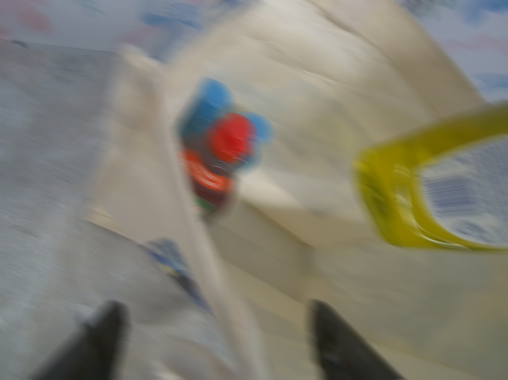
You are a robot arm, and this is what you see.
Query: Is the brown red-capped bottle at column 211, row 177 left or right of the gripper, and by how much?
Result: Probably 0.6 cm left.
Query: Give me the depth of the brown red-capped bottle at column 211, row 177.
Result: About 19.4 cm from the camera.
